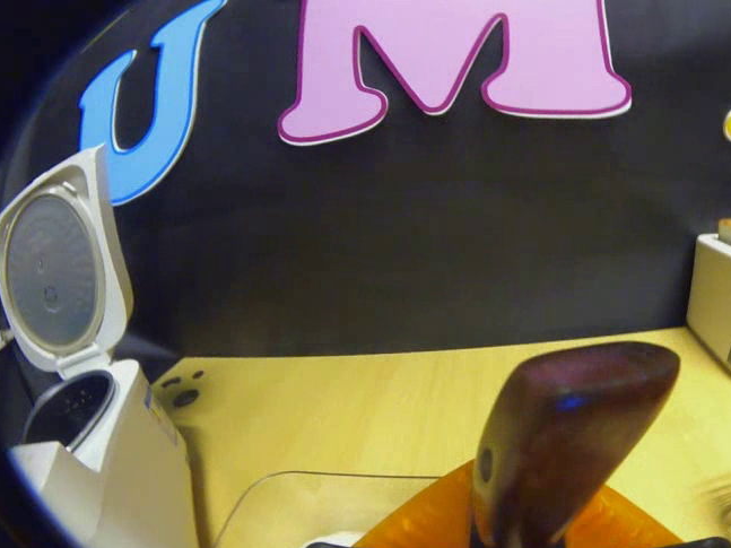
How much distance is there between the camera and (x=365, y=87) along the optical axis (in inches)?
12.55

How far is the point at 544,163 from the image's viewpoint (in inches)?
13.12

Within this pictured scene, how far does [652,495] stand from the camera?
171 millimetres

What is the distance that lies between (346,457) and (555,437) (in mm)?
349

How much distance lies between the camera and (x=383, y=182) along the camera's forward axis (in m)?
0.378

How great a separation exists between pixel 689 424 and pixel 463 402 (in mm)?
258

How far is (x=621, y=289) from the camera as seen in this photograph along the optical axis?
0.392 metres

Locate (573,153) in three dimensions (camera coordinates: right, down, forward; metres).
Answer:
(0.206, -0.154, 0.320)

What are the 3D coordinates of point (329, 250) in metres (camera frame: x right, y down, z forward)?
(-0.045, -0.032, 0.440)

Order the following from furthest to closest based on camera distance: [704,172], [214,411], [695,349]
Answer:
[214,411]
[695,349]
[704,172]

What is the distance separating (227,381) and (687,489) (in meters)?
0.618

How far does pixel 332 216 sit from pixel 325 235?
0.029 metres

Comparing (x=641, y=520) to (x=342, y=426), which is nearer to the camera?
(x=641, y=520)

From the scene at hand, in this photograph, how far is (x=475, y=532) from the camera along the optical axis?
0.073 metres

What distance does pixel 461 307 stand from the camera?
45.9 cm

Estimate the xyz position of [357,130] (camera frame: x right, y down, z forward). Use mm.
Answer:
(-19, -163, 346)

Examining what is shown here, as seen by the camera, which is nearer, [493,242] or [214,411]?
[493,242]

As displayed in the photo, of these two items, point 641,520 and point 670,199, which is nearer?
point 641,520

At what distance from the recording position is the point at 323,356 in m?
0.564

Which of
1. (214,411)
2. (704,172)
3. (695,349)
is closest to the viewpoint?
(704,172)

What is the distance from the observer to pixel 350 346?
21.10 inches

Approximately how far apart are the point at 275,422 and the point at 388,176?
350mm

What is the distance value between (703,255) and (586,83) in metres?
0.316
